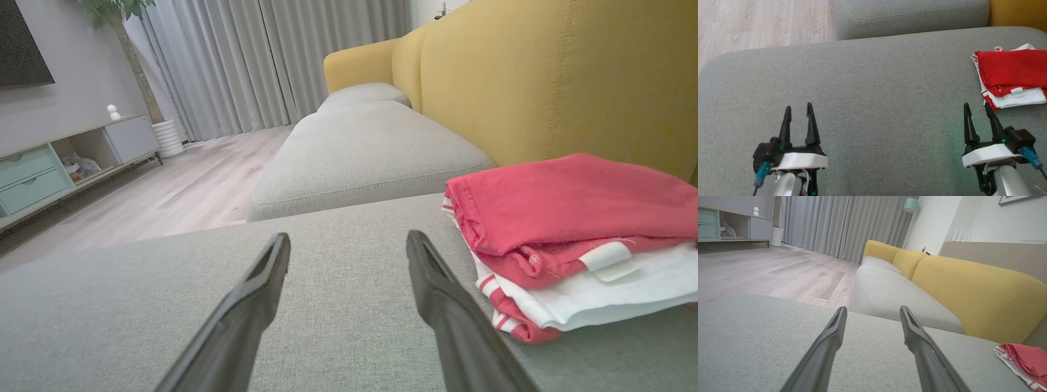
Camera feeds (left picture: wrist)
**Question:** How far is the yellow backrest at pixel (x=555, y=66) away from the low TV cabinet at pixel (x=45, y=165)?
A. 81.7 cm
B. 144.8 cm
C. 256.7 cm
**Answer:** C.

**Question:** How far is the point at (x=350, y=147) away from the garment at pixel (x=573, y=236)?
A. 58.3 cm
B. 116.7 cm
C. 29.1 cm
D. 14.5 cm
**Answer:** A.

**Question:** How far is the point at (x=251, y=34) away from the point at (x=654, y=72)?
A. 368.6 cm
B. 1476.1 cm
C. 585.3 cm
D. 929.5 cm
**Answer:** A.

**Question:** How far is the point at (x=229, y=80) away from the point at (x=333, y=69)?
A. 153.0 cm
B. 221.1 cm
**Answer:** A.

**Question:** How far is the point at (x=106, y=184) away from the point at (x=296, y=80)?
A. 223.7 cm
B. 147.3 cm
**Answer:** A.

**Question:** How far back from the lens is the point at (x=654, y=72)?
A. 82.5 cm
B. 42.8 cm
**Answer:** B.

